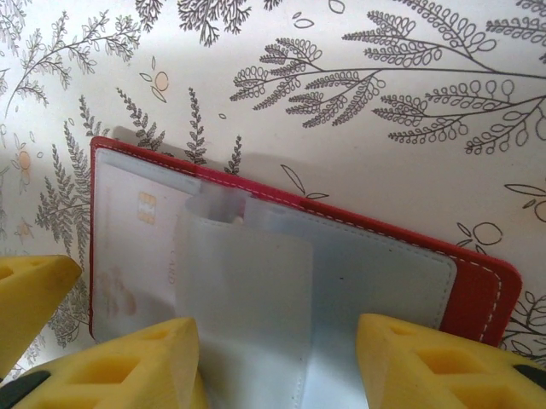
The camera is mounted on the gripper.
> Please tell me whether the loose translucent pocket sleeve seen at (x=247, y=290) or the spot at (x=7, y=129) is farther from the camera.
the spot at (x=7, y=129)
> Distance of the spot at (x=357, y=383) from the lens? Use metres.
0.102 metres
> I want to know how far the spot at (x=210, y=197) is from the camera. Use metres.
0.119 metres
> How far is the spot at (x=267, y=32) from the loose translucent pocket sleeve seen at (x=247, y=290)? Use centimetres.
8.2 centimetres
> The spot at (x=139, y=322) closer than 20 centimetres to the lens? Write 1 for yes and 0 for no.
1
